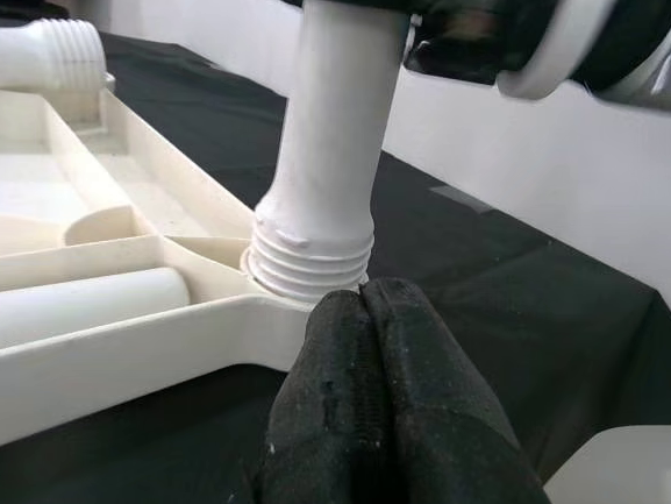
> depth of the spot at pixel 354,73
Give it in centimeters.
~18.6 centimeters
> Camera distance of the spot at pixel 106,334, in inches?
~7.4 inches
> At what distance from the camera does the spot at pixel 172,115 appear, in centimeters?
~57.0 centimeters
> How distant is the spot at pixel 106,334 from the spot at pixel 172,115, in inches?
~17.5 inches
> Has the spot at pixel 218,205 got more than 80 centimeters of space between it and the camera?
nope
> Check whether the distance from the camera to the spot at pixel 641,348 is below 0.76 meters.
yep
